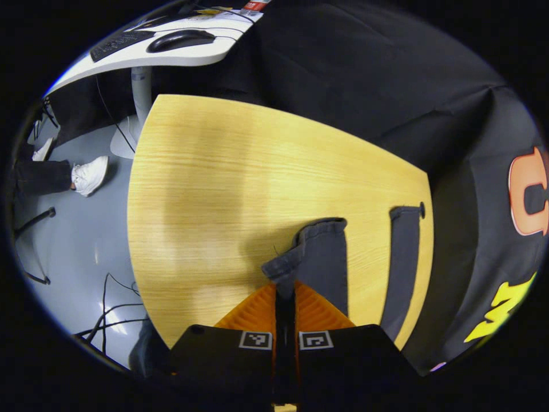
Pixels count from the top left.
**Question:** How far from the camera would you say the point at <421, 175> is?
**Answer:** Approximately 45.3 centimetres

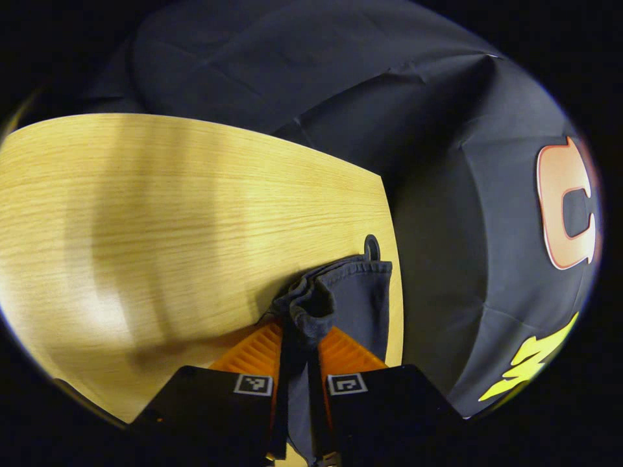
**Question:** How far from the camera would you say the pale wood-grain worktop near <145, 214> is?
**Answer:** Approximately 9.7 centimetres

